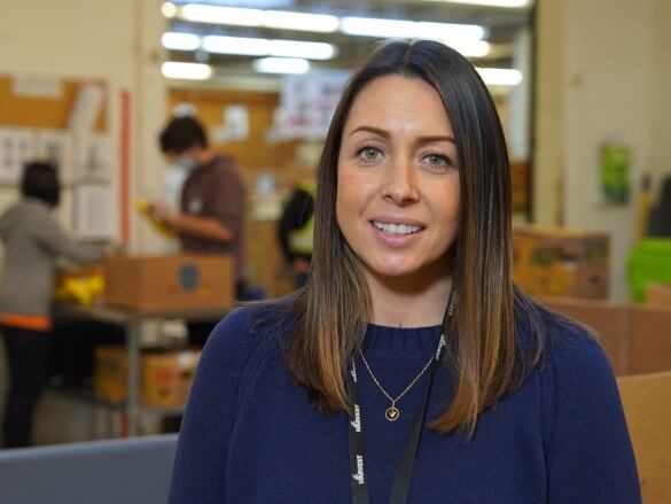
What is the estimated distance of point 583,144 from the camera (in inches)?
306

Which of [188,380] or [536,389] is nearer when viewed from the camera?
[536,389]

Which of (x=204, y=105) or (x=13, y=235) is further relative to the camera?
(x=204, y=105)

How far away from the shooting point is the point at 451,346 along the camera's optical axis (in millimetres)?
1408

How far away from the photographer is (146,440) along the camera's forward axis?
1.90 meters

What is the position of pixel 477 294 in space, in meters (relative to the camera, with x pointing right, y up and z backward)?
(0.17, -0.05, -1.39)

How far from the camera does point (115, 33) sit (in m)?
6.16

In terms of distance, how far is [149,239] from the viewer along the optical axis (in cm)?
633

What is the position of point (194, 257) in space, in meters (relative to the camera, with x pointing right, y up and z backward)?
(-0.64, -0.03, -5.12)

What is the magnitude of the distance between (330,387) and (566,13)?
6645 millimetres

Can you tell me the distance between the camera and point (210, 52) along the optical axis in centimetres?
1339

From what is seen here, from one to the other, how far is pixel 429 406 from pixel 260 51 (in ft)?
39.5

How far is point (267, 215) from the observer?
10.6m

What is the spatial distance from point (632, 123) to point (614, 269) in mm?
1037

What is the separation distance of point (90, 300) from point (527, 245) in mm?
2156

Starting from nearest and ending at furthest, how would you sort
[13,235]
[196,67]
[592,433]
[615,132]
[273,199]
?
[592,433]
[13,235]
[615,132]
[273,199]
[196,67]

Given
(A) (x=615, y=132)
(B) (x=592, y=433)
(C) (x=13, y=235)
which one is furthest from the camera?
(A) (x=615, y=132)

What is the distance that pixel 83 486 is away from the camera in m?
1.83

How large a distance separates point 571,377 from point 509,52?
13.0m

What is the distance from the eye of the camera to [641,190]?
805 centimetres

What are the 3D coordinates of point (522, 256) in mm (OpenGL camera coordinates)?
(768, -19, -4668)

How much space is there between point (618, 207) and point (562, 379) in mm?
6863

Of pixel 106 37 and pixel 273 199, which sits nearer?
pixel 106 37
